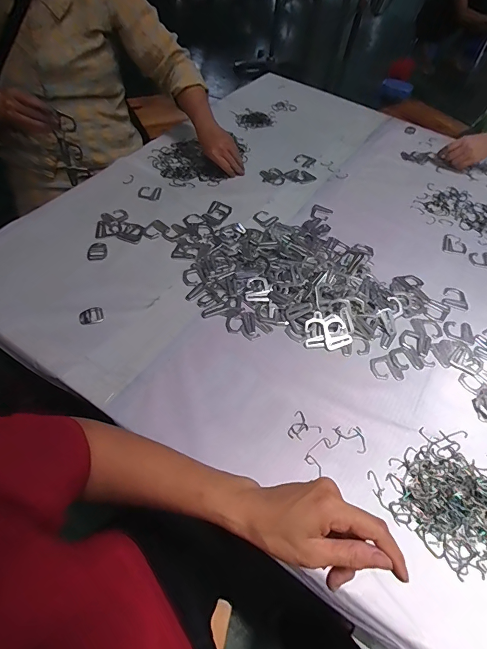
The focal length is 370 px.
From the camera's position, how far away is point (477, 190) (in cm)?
100.0

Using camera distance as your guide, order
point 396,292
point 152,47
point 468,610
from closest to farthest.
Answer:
point 468,610 < point 396,292 < point 152,47

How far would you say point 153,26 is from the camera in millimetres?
984

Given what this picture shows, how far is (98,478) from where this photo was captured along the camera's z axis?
0.348 m

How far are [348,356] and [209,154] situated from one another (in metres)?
0.602

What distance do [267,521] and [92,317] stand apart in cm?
48.2

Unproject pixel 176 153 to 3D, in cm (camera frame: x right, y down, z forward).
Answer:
(-18.0, -46.3, 101.0)

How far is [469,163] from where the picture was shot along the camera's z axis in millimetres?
1044

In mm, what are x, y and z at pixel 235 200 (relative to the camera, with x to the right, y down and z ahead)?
(-20, -293, 884)

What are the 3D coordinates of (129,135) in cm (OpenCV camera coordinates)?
(-33.2, -55.1, 108.4)

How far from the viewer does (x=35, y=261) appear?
71.9 centimetres

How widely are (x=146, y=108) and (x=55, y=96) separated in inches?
25.66

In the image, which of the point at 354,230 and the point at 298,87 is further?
the point at 298,87

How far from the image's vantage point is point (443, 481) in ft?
1.720

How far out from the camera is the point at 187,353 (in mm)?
615

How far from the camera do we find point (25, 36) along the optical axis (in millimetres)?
879

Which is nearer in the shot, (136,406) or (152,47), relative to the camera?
(136,406)

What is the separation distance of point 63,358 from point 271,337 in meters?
0.345

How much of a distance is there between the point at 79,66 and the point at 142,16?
225 mm

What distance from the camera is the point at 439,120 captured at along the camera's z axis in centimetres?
170.0

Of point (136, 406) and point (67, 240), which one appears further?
point (67, 240)

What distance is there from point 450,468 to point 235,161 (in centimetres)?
80.4

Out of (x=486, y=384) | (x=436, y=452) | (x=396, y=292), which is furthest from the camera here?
(x=396, y=292)
